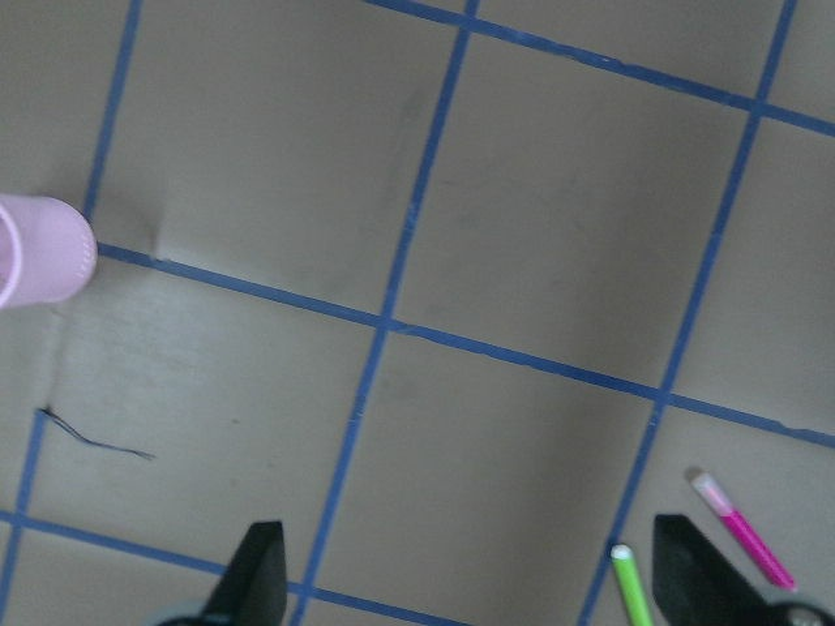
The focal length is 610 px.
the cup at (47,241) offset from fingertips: 265 millimetres to the left / 78 millimetres up / 259 millimetres forward
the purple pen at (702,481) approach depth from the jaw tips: 333 millimetres
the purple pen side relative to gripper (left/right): right
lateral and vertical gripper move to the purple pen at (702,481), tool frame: 221 millimetres to the right / 120 millimetres down
